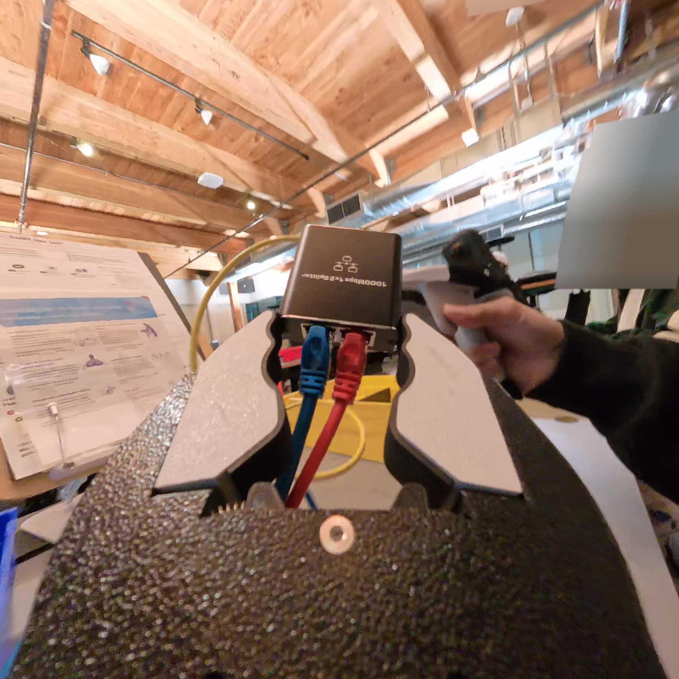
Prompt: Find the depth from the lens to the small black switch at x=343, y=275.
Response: approx. 13.1 cm

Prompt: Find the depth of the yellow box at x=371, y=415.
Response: approx. 45.6 cm

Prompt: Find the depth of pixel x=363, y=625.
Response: approx. 4.0 cm

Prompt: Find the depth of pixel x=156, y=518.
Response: approx. 5.5 cm

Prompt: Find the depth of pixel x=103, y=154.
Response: approx. 337.4 cm

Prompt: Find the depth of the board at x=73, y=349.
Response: approx. 44.0 cm

